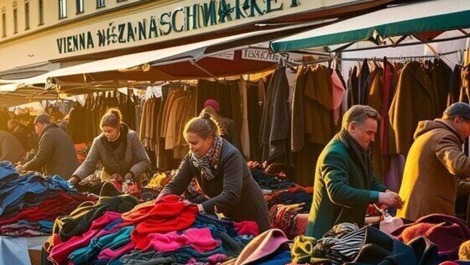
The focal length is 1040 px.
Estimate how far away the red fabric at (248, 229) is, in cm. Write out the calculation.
Opposite edges: (234, 227), (258, 229)
Physical span ≈ 17.5 cm
Apparent span = sqrt((258 - 234)^2 + (229 - 227)^2) = 24 px
Depth = focal length * physical span / apparent span = 1040 * 17.5 / 24 = 758.3 cm
